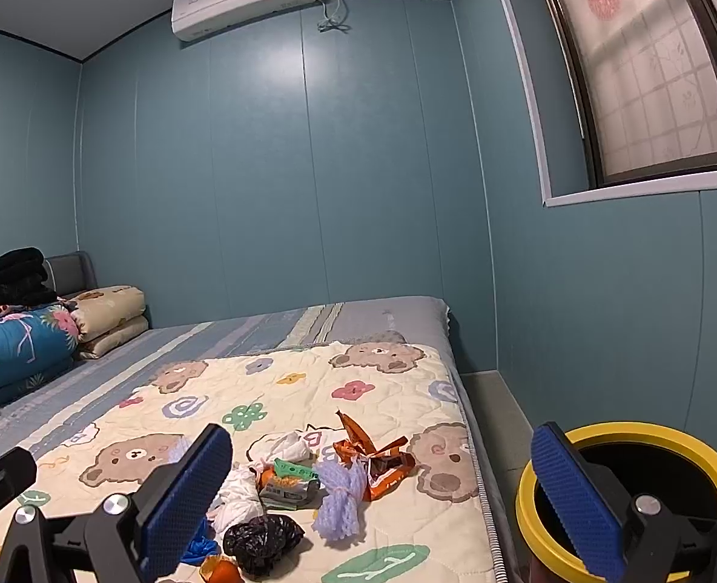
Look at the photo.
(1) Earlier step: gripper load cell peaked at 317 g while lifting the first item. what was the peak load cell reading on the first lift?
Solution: 317 g
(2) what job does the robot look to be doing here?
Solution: Probably clearing the litter off the bed into the bin.
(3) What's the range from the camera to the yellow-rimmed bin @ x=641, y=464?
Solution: Around 34.6 cm
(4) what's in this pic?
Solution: A two-jaw gripper with blue pads over a bed with a bear-print quilt, with crumpled wrappers and bags on it and a yellow-rimmed black bin to the right.
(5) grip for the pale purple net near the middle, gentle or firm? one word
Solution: Gentle
